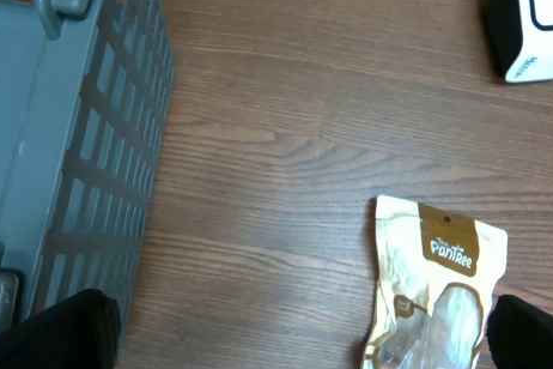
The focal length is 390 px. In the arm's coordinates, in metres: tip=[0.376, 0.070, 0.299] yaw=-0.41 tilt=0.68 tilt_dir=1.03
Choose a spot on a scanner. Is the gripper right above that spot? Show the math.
Scanner: pixel (544, 12)
Where the gripper would land: (267, 273)
Error right in the picture: about 0.273 m
Error up in the picture: about 0.260 m
Picture right, in the arm's axes = (cos(yaw), sin(yaw)) = (cos(-0.41), sin(-0.41)) = (0.917, -0.399)
Picture up, in the arm's axes = (-sin(yaw), cos(yaw)) = (0.399, 0.917)
Move = error right * picture right + error up * picture up = 0.273 * (0.917, -0.399) + 0.260 * (0.399, 0.917) = (0.354, 0.129) m
Target = tip + move = (0.376, 0.070) + (0.354, 0.129) = (0.730, 0.199) m
Distance to move = sqrt(0.354^2 + 0.129^2) = 0.377 m
Lined up (within 0.02 m)? 0.377 >= 0.02, so no
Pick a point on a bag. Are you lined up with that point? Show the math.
Bag: pixel (436, 306)
Where the gripper would land: (267, 273)
Error right in the picture: about 0.156 m
Error up in the picture: about -0.028 m
Picture right, in the arm's axes = (cos(yaw), sin(yaw)) = (cos(-0.41), sin(-0.41)) = (0.917, -0.399)
Picture up, in the arm's axes = (-sin(yaw), cos(yaw)) = (0.399, 0.917)
Move = error right * picture right + error up * picture up = 0.156 * (0.917, -0.399) + (-0.028) * (0.399, 0.917) = (0.132, -0.088) m
Target = tip + move = (0.376, 0.070) + (0.132, -0.088) = (0.508, -0.018) m
Distance to move = sqrt(0.132^2 + (-0.088)^2) = 0.159 m
Lined up (within 0.02 m)? 0.159 >= 0.02, so no
